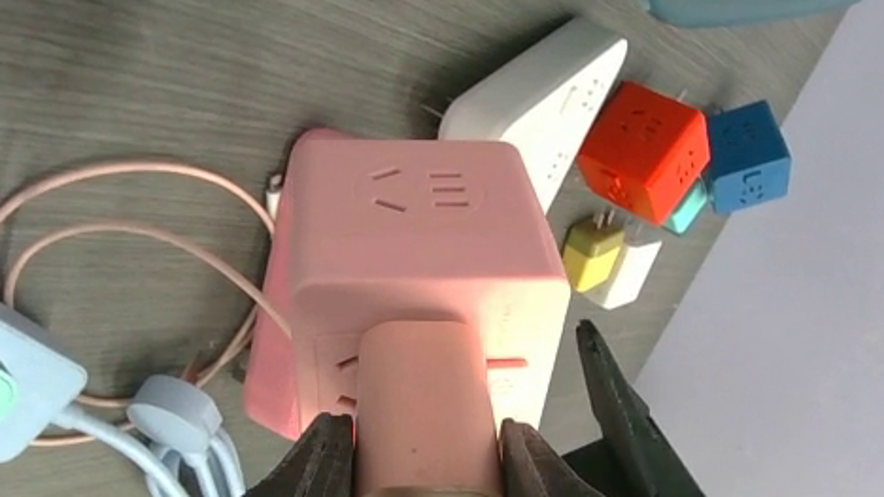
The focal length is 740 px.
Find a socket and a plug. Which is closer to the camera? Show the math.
Socket: pixel (541, 102), depth ≈ 34.1 cm
Plug: pixel (645, 152), depth ≈ 45.9 cm
Compare the depths: 34.1 < 45.9
Answer: socket
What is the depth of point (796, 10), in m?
0.405
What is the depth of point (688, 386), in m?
0.867
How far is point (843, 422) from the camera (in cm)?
76.9
